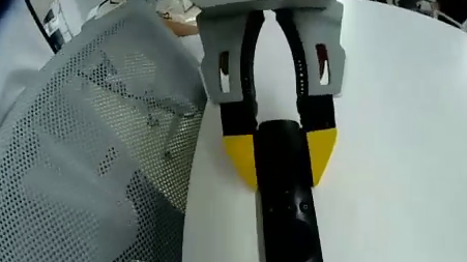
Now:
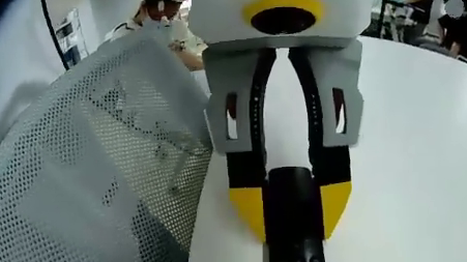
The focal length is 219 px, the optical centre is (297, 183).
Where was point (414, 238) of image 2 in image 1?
[400, 190]
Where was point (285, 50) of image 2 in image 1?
[272, 12]
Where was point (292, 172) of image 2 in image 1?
[281, 124]
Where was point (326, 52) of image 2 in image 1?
[309, 12]
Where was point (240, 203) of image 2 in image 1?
[233, 150]
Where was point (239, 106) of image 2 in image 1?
[231, 62]
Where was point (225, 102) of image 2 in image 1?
[218, 59]
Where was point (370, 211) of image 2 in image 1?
[357, 163]
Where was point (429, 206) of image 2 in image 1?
[415, 161]
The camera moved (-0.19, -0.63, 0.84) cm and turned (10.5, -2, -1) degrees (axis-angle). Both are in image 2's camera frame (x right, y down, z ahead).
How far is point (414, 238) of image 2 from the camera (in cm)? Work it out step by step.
In image 1: (400, 190)
Lens distortion: too large to triangulate
Depth by eye: about 15.8 cm
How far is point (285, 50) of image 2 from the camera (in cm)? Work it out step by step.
In image 1: (272, 12)
Lens distortion: too large to triangulate
Depth by eye: about 42.6 cm
